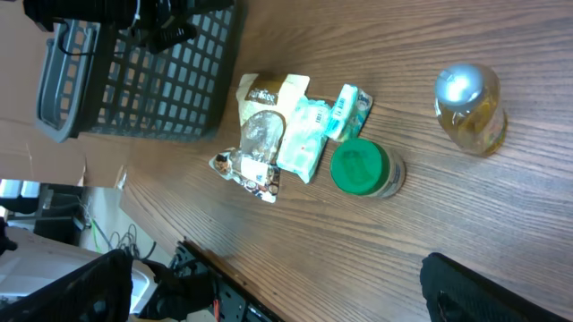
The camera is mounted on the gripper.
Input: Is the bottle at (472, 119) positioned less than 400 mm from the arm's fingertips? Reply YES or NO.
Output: YES
